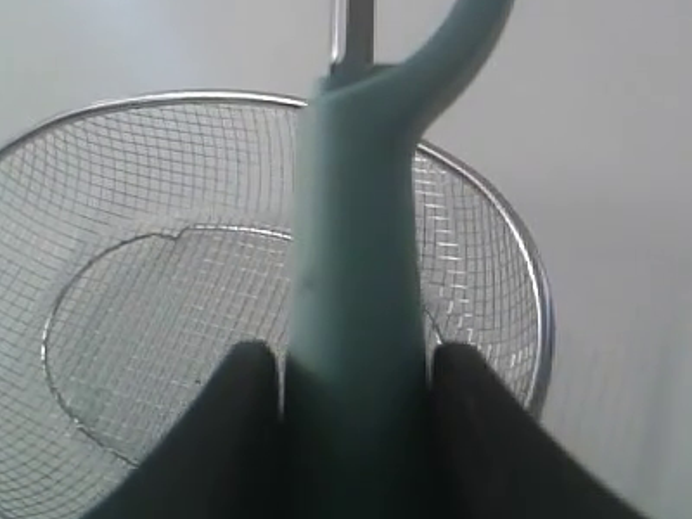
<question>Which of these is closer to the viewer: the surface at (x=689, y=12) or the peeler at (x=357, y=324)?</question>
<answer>peeler at (x=357, y=324)</answer>
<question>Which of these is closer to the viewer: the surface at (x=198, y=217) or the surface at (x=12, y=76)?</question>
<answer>surface at (x=198, y=217)</answer>
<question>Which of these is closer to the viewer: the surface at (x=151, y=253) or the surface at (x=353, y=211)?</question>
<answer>surface at (x=353, y=211)</answer>
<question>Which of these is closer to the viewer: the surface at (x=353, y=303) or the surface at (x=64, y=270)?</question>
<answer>surface at (x=353, y=303)</answer>
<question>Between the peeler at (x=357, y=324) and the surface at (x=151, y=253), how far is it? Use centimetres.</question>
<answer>36.4</answer>
